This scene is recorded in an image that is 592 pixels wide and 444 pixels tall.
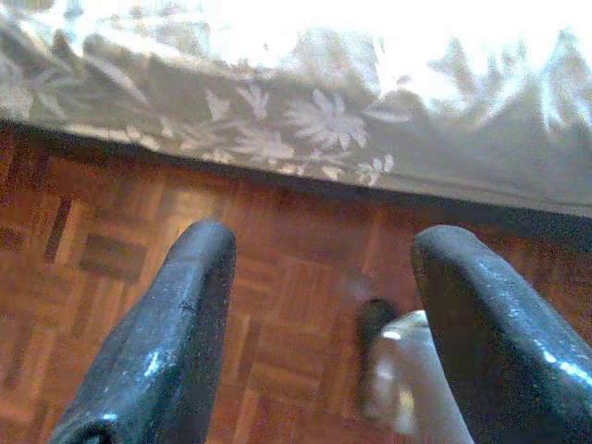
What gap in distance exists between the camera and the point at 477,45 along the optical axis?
28.6 cm

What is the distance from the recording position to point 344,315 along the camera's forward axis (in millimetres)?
694

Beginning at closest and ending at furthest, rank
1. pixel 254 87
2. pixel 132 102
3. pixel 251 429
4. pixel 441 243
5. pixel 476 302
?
pixel 476 302 < pixel 441 243 < pixel 254 87 < pixel 132 102 < pixel 251 429

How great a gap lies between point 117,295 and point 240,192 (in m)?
0.32

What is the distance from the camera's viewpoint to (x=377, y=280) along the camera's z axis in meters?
0.70

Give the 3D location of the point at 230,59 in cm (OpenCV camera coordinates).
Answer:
(-5.8, -14.1, 32.2)

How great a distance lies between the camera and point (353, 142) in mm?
378

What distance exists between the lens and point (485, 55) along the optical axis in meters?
0.28

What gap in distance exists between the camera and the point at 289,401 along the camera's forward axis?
68.4 cm

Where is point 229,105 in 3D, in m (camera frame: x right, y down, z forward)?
(-0.068, -0.116, 0.370)

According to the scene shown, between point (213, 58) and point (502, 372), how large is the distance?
1.081 ft

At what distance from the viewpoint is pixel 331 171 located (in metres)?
0.45

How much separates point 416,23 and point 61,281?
0.78 m

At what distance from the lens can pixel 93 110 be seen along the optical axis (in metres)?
0.45

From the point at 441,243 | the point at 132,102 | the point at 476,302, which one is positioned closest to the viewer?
the point at 476,302

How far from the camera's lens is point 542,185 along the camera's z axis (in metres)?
0.35

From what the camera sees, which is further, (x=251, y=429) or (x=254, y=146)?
(x=251, y=429)

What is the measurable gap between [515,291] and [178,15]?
343mm

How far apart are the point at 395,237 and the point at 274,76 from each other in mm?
457

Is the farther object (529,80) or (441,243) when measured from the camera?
(529,80)

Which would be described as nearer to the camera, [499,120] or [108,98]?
[499,120]

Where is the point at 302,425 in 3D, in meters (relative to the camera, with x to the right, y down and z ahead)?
(0.009, 0.372, 0.677)

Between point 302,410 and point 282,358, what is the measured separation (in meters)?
0.10
